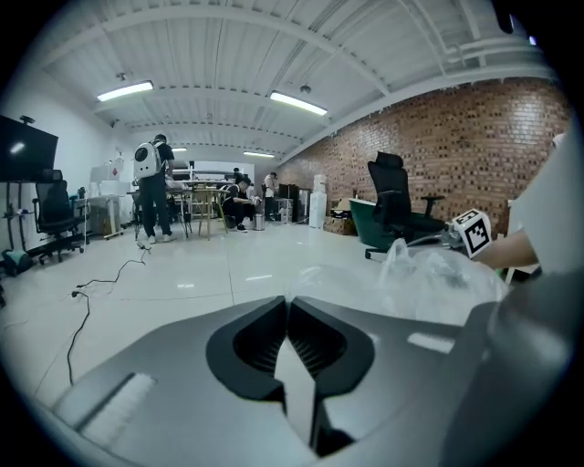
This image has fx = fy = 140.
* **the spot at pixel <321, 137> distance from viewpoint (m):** 3.3
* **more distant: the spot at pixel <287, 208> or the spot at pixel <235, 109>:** spot at pixel <287, 208>
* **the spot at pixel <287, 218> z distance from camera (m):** 4.3
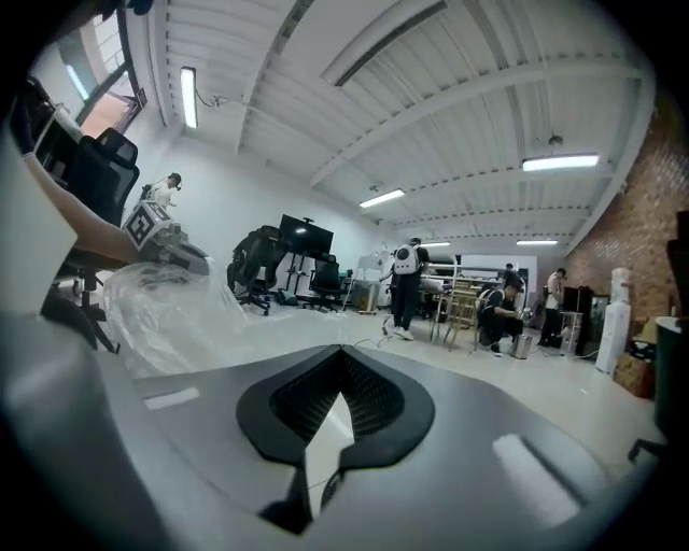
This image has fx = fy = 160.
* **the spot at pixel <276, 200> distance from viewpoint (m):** 3.3
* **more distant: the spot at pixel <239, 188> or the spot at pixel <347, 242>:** spot at pixel <347, 242>
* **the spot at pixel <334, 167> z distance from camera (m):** 2.9
